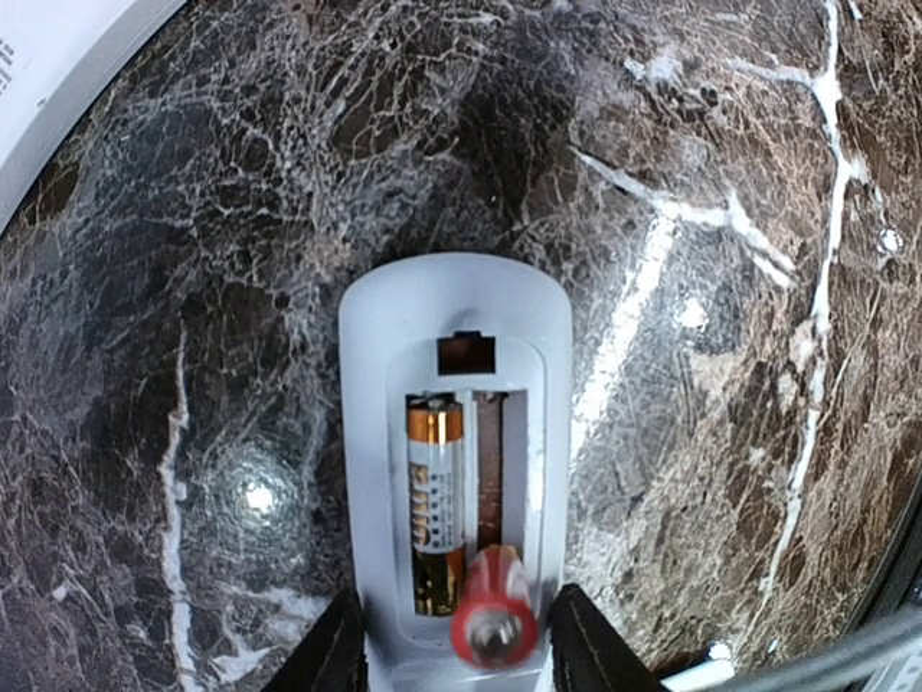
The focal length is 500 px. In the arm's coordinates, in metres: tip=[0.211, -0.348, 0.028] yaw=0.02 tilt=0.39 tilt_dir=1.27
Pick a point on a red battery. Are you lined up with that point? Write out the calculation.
Red battery: at (494, 626)
Where the gripper would land: (460, 610)
Offset right in the picture: about 0.005 m
Offset up in the picture: about 0.004 m
Picture right, in the arm's axes = (cos(yaw), sin(yaw)) = (cos(0.02), sin(0.02)) = (1.000, 0.020)
Picture up, in the arm's axes = (-sin(yaw), cos(yaw)) = (-0.020, 1.000)
Move = offset right * picture right + offset up * picture up = 0.005 * (1.000, 0.020) + 0.004 * (-0.020, 1.000) = (0.005, 0.004) m
Target = tip + move = (0.211, -0.348) + (0.005, 0.004) = (0.216, -0.344) m
Distance to move = sqrt(0.005^2 + 0.004^2) = 0.006 m
Lined up (within 0.02 m)? 0.006 < 0.02, so yes
